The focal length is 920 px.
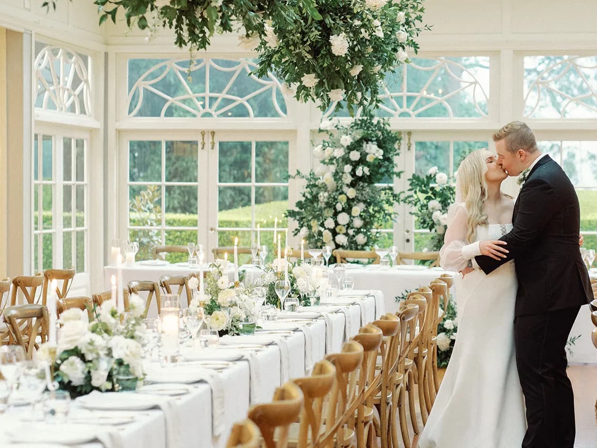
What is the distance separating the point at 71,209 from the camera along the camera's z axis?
10713mm

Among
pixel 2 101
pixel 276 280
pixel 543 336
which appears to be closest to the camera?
pixel 543 336

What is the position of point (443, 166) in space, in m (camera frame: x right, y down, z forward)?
(1.75, -0.69, 11.15)

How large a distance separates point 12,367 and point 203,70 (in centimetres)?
878

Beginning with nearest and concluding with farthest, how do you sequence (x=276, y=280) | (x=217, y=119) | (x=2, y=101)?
(x=276, y=280) → (x=2, y=101) → (x=217, y=119)

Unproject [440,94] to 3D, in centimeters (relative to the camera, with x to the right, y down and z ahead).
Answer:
(170, -154, 1110)

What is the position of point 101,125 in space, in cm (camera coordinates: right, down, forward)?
(-243, -121, 1128)

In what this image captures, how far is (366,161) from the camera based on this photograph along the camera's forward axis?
10.3 m

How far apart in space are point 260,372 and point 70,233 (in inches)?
274

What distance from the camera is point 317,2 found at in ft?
17.6

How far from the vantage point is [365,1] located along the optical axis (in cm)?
537

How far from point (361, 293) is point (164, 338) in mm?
3497

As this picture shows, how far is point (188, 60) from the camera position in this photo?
11482mm

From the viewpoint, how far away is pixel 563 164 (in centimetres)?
1101

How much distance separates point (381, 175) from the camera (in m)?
10.4

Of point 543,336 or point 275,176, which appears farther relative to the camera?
point 275,176

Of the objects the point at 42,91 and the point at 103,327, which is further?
the point at 42,91

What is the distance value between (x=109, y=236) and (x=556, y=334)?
7.49m

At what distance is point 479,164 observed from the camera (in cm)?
502

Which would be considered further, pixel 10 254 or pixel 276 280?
pixel 10 254

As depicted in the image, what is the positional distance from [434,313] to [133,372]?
11.1ft

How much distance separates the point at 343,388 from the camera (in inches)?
147

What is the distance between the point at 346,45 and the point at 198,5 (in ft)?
5.27
